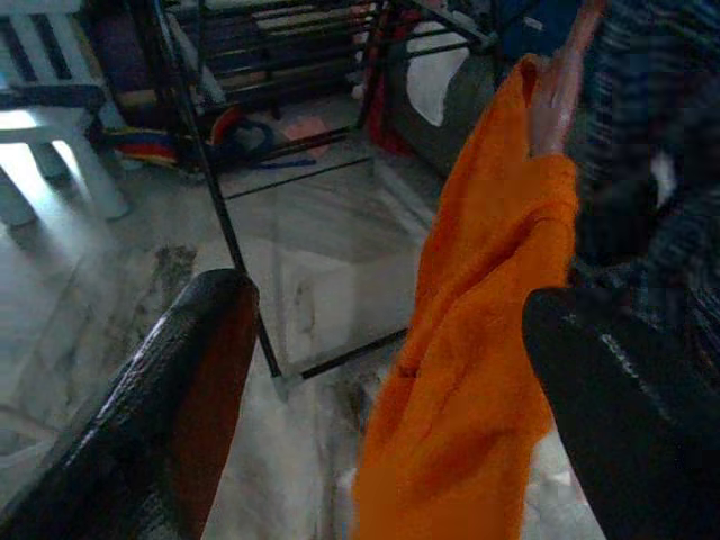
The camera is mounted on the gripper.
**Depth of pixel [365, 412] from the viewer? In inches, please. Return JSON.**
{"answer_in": 33.2}

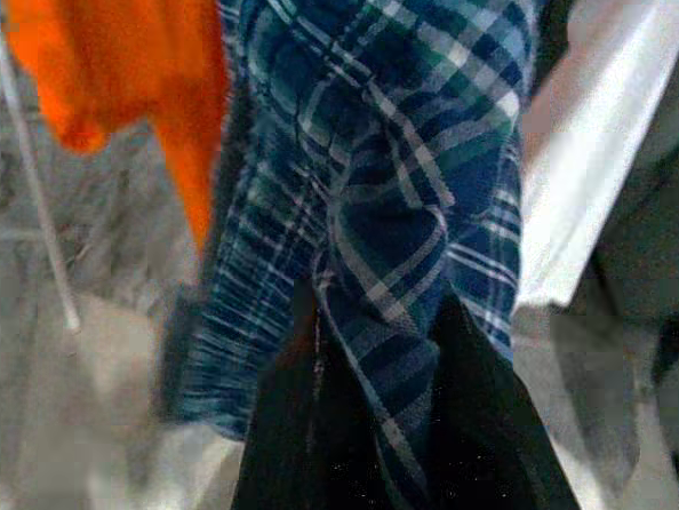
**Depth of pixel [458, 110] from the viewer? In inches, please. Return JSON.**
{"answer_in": 3.0}

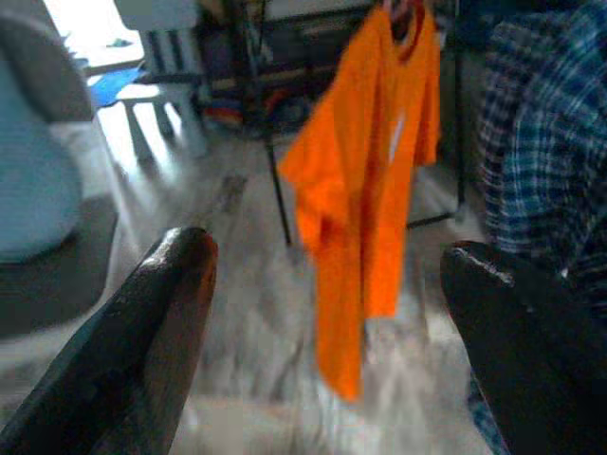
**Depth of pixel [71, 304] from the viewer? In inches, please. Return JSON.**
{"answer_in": 21.2}

